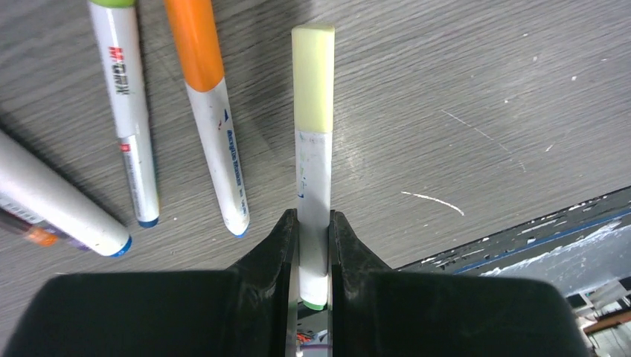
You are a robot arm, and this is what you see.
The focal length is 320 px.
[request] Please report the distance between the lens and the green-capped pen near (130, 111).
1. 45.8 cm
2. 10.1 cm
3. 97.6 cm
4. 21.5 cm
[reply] 2
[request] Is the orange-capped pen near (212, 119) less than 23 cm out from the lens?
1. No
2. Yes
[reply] 2
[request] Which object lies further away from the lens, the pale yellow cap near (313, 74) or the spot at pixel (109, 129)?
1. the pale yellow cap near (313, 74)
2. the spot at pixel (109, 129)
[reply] 2
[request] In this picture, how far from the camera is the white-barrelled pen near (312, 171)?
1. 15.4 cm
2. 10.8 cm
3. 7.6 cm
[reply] 2
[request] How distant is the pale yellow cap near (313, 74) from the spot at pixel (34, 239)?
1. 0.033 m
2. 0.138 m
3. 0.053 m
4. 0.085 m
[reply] 2
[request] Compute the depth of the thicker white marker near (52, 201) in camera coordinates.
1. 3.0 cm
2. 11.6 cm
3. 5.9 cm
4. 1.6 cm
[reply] 2
